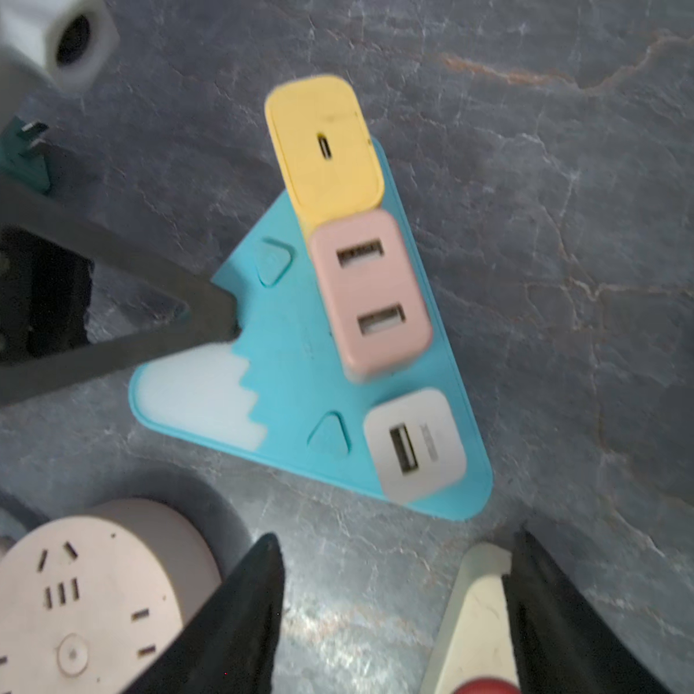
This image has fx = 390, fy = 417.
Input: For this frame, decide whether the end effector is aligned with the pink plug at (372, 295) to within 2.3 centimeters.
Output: no
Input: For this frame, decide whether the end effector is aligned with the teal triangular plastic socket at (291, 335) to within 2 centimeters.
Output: no
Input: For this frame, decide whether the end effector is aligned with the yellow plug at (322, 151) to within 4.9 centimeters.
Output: no
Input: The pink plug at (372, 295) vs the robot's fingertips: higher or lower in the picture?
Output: higher
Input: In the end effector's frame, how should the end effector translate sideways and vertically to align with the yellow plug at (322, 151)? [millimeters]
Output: 20 millimeters to the left, 83 millimeters up
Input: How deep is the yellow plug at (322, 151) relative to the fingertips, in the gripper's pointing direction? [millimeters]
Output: approximately 60 millimeters
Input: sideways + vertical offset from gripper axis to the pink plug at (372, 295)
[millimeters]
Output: 5 millimeters to the left, 53 millimeters up
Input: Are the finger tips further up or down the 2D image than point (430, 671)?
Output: up
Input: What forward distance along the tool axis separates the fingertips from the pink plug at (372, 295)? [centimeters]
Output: approximately 3 centimeters
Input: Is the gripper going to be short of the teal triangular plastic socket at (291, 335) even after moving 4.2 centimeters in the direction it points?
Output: yes
